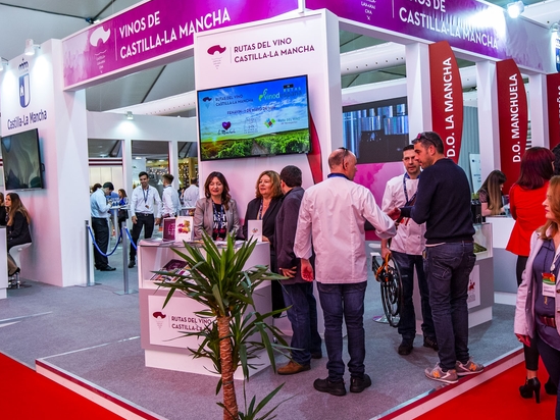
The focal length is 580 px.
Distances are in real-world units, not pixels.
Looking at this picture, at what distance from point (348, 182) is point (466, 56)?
359 cm

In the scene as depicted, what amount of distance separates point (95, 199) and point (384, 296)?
542 cm

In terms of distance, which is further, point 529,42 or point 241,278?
point 529,42

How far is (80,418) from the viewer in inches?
128

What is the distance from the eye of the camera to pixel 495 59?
6.48 m

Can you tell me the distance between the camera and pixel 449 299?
11.1ft

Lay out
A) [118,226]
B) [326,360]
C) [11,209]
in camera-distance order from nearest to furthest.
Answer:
[326,360] < [11,209] < [118,226]

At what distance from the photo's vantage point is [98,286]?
7.40 meters

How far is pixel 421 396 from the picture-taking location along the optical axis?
3.18 meters

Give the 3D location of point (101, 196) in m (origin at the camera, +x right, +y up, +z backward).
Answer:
(-2.68, 0.21, -8.75)

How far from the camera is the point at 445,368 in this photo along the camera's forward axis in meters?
3.43

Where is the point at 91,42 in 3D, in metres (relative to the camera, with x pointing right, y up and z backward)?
(-2.18, 1.94, -6.67)

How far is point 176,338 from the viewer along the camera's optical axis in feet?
12.6

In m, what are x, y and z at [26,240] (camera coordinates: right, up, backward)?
(-3.36, -0.39, -7.75)

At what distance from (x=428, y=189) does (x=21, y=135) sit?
6.38 m

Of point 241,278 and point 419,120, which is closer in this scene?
point 241,278

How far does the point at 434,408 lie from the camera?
314 centimetres

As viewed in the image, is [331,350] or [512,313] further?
[512,313]

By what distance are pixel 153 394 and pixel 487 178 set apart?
3636mm

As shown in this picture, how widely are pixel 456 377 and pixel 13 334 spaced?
3.85 m

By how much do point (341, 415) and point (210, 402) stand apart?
0.76 m

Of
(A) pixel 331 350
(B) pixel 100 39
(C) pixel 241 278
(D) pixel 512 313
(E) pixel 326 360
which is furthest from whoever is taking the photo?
(B) pixel 100 39

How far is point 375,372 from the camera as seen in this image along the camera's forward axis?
3.67m
